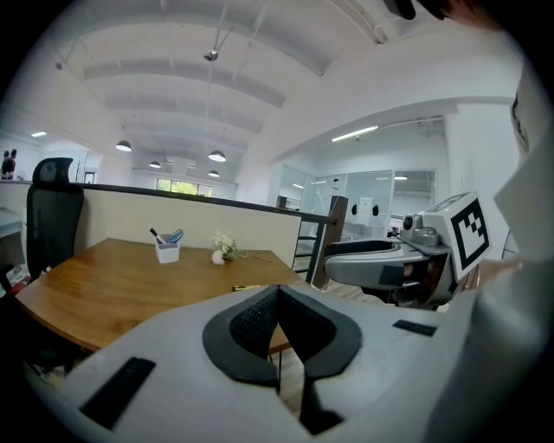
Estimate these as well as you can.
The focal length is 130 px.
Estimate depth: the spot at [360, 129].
1.26 m
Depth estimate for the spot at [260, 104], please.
2.61 m
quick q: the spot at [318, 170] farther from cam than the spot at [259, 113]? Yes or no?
Yes
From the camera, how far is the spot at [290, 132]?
2.27 m
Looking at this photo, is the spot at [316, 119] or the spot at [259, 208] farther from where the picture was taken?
The spot at [316, 119]
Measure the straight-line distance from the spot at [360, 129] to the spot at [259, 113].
2.94 m
